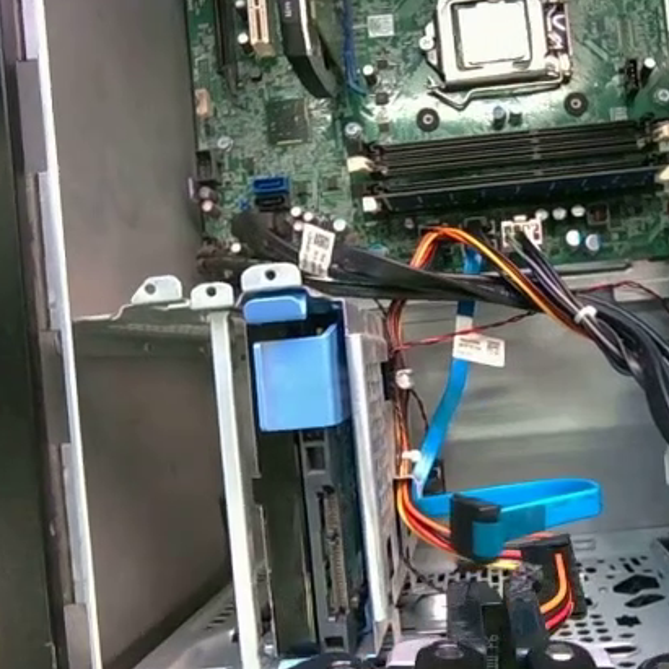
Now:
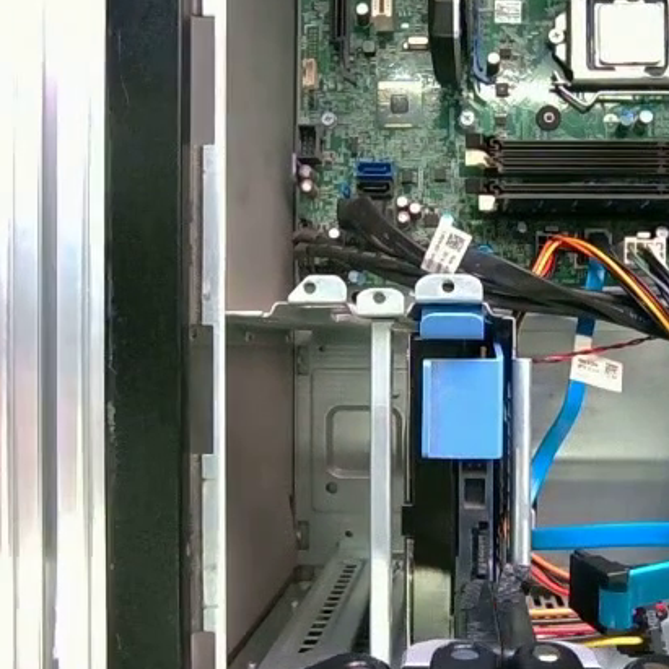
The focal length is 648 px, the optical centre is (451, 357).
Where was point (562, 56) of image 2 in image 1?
[434, 61]
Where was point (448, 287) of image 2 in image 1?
[270, 275]
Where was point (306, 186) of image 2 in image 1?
[207, 206]
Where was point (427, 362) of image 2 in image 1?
[257, 345]
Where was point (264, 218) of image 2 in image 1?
[159, 239]
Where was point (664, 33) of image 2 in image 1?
[527, 29]
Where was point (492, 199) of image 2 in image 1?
[373, 199]
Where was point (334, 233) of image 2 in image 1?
[236, 247]
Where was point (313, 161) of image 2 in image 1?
[212, 183]
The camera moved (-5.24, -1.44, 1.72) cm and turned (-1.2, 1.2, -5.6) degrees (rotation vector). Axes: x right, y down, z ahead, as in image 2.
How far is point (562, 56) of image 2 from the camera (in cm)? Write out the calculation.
Same point in image 1: (434, 61)
Lens distortion: small
With the camera's turn undone = (434, 61) rotated by (1.2, -1.2, 5.6) degrees = (450, 43)
Disparity in x = 450 - 562 = -112 px
Pixels from centre = 450 - 451 = -1 px
Depth = (focal length * move right - pixels from centre * move ahead) / disparity = (648 * (-5.24) - (-1) * 1.72) / (-112) = (-3395.52 - (-1.72)) / (-112) = -3393.8 / (-112) = 30.3 cm
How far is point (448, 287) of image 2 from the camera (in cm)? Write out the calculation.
Same point in image 1: (270, 275)
Lens distortion: small
With the camera's turn undone = (270, 275) rotated by (1.2, -1.2, 5.6) degrees = (264, 243)
Disparity in x = 264 - 448 = -184 px
Pixels from centre = 264 - 451 = -187 px
Depth = (focal length * move right - pixels from centre * move ahead) / disparity = (648 * (-5.24) - (-187) * 1.72) / (-184) = (-3395.52 - (-321.64)) / (-184) = -3073.88 / (-184) = 16.7 cm
